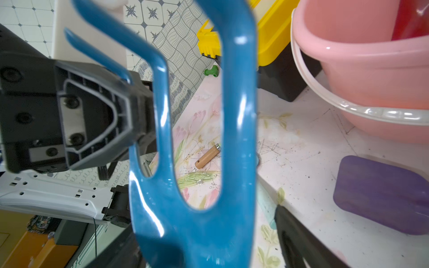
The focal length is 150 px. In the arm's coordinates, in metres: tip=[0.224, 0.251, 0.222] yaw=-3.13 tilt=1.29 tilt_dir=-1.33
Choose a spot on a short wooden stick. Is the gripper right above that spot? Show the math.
Short wooden stick: at (207, 157)
Spot straight below the gripper: (213, 216)
Gap right in the picture: about -0.165 m
Gap up in the picture: about 0.207 m
Picture right, in the arm's axes = (cos(yaw), sin(yaw)) = (cos(-3.13), sin(-3.13)) = (-1.000, -0.012)
Picture up, in the arm's axes = (-sin(yaw), cos(yaw)) = (0.012, -1.000)
Move = gap right * picture right + gap up * picture up = -0.165 * (-1.000, -0.012) + 0.207 * (0.012, -1.000) = (0.167, -0.205) m
New position = tip + move = (0.224, 0.251) + (0.167, -0.205) = (0.391, 0.046) m
Length of the move = sqrt(0.167^2 + (-0.205)^2) = 0.264 m
Lined up (within 0.02 m)? 0.264 >= 0.02, so no
